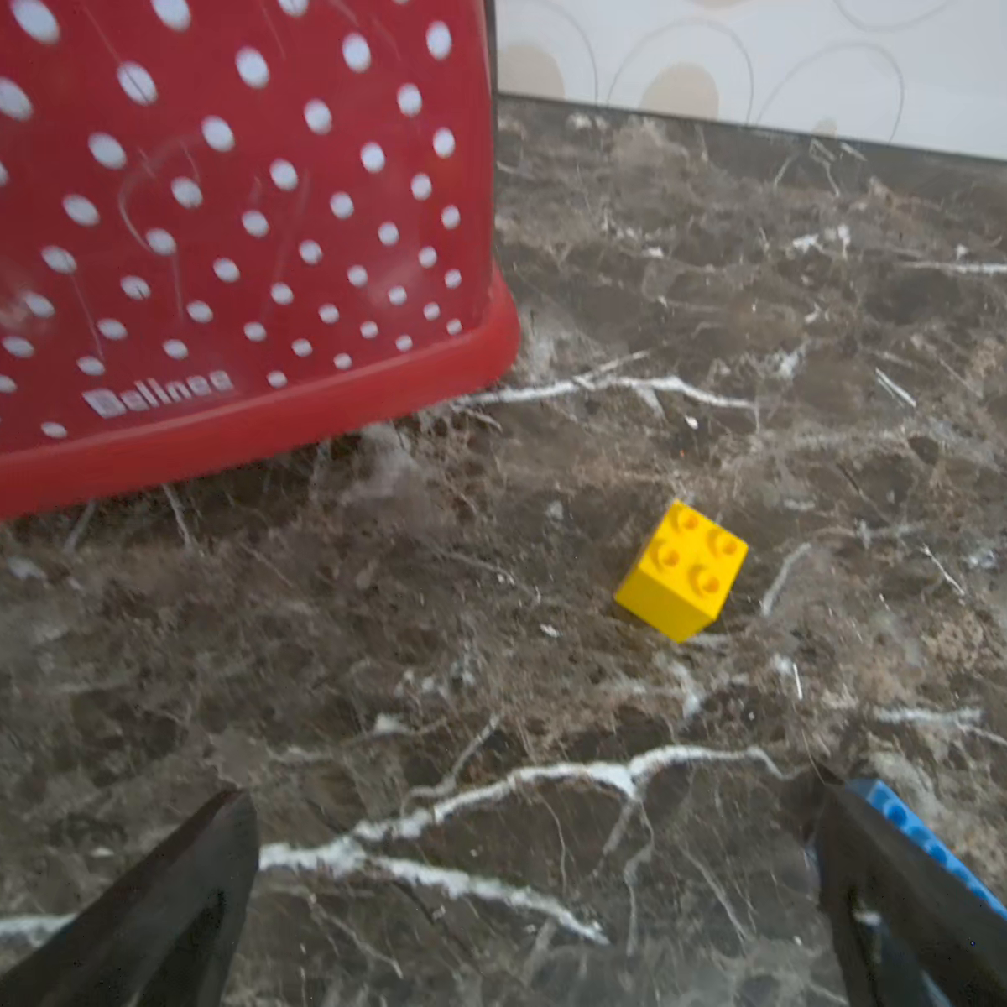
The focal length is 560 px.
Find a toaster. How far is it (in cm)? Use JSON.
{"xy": [111, 260], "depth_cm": 14.7}
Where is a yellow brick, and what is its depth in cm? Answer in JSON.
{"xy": [682, 572], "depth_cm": 20.0}
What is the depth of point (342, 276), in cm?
18.0
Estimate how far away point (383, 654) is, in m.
0.215
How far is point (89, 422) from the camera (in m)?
0.189
